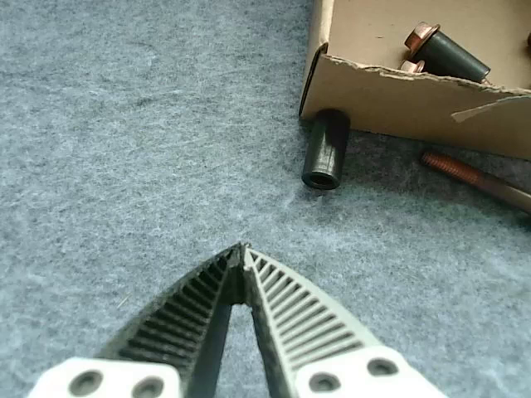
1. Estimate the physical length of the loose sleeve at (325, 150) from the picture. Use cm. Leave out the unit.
3.9
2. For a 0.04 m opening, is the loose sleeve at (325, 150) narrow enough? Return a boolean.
True
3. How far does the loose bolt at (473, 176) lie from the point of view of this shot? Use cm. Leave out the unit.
17.7
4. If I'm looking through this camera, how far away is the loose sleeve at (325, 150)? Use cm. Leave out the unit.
16.9
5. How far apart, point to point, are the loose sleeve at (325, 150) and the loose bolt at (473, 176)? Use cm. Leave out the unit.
7.2
